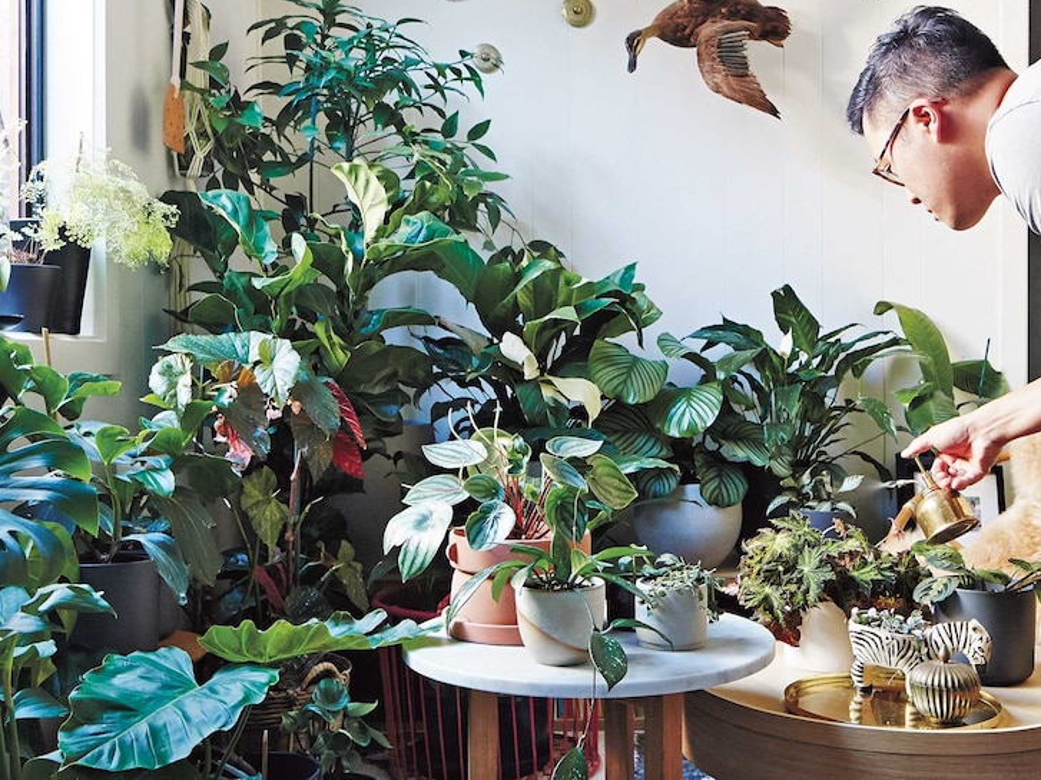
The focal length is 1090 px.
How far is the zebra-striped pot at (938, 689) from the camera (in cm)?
140.7
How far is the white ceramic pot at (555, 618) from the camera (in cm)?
144.2
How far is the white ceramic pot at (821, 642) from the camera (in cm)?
168.9
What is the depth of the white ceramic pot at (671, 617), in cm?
151.8
